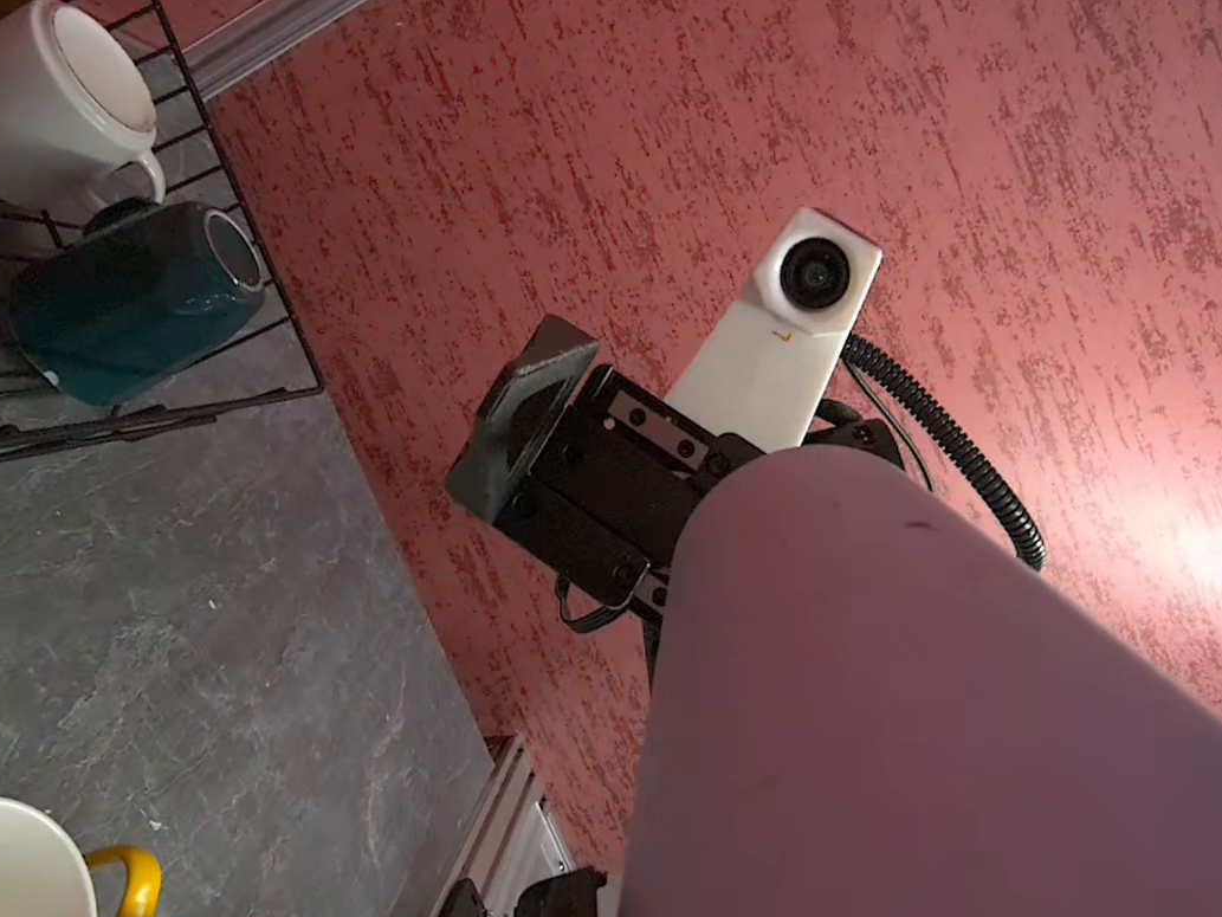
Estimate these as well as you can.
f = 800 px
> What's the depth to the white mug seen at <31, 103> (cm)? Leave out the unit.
42.8
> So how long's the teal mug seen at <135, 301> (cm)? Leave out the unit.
13.1
